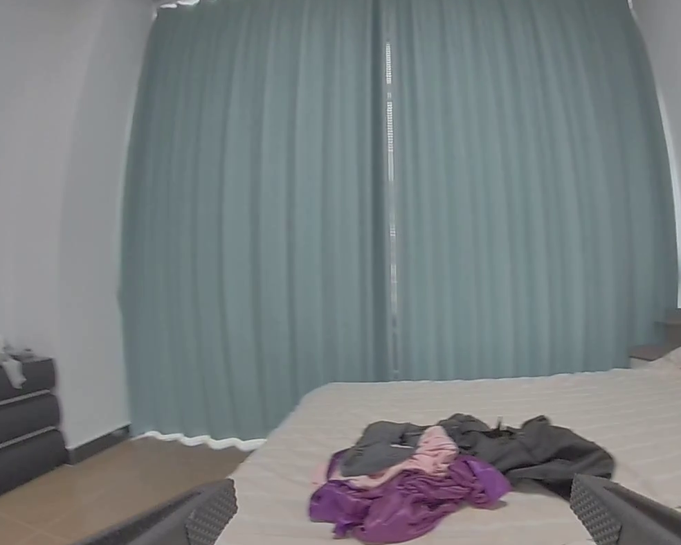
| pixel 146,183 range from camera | 207 centimetres |
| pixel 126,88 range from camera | 204 centimetres |
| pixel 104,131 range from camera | 190 centimetres |
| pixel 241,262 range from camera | 192 centimetres |
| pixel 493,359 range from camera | 165 centimetres |
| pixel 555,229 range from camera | 166 centimetres |
